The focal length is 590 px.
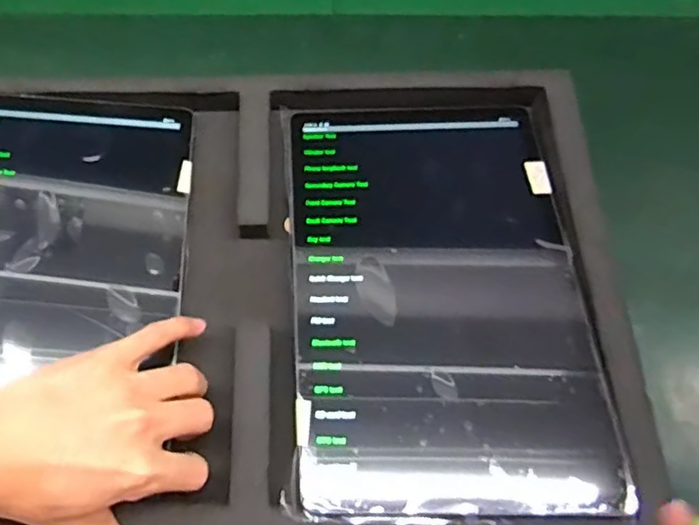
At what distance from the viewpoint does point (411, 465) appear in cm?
33.7

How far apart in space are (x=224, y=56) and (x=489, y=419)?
31.7 cm

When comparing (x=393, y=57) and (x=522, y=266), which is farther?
(x=393, y=57)

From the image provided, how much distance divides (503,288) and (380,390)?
95 millimetres

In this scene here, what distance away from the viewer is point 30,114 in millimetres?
379

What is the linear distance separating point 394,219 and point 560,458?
156 millimetres

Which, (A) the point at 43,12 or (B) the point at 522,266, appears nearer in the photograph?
(B) the point at 522,266

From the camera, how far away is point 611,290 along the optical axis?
37.9 cm

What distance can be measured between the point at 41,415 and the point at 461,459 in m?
0.213

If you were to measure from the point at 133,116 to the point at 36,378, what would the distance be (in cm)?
21.0

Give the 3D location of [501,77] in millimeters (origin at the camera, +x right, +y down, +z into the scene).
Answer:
(101, -128, 420)

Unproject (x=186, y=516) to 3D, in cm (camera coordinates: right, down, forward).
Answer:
(-8.6, 13.2, 31.3)

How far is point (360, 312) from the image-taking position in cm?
35.8

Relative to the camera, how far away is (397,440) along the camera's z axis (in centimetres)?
33.6

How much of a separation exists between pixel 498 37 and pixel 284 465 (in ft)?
1.151

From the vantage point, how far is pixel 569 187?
0.401m

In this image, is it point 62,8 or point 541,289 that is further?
point 62,8

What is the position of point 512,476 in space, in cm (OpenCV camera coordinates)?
(7.9, 10.7, 33.0)

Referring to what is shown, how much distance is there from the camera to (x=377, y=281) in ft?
1.203

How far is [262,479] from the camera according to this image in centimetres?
32.5

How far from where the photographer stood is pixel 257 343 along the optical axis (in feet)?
1.134
